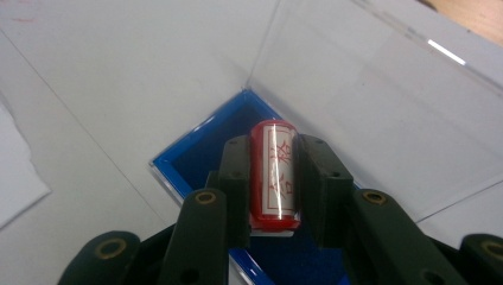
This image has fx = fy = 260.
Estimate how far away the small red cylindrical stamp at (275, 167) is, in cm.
9.3
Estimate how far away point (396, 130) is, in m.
0.193
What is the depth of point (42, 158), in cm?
17.9
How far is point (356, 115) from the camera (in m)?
0.197
